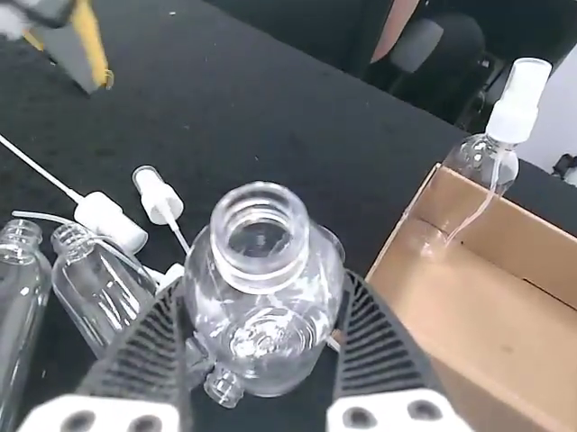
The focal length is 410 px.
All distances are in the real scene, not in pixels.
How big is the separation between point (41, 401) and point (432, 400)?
0.617ft

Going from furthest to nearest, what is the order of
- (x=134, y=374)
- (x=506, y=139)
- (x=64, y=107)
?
(x=64, y=107) > (x=506, y=139) > (x=134, y=374)

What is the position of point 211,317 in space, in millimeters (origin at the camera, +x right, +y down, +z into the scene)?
(-19, 27, 106)

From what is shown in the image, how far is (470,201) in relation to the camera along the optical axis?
274 mm

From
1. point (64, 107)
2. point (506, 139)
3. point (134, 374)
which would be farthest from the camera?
point (64, 107)

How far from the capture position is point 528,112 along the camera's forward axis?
22.3 centimetres

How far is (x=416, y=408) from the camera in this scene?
0.078 m

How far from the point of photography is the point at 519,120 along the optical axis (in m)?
0.225

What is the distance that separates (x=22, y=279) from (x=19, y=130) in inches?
5.75

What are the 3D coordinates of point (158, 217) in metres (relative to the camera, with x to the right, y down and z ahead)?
(-0.079, 0.003, 0.257)

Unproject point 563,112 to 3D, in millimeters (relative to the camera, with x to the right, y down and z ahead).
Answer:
(891, -321, 1307)

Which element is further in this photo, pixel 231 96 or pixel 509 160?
pixel 231 96

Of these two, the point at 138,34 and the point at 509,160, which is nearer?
the point at 509,160

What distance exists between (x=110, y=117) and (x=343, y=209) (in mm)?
193

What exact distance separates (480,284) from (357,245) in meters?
0.090

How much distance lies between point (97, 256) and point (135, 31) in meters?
0.275

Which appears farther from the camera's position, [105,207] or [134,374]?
[105,207]

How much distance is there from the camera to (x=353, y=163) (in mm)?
344

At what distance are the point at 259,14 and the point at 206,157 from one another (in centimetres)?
37.0

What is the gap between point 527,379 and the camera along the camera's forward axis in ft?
0.821

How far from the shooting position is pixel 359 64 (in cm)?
65.8

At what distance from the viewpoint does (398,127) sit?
387mm

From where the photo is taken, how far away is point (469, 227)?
0.299m
